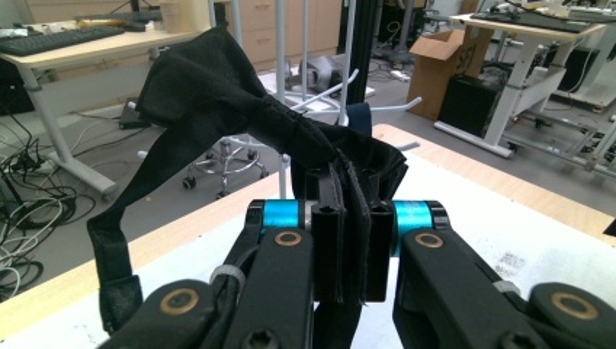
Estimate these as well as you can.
| the surface at 533,131 depth (from camera) | 83.1 inches |
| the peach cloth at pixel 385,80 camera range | can't see any peach cloth |
| estimated depth of the cloth at pixel 220,95 | 3.9 inches |
| the surface at 435,121 distance to camera | 87.4 inches |
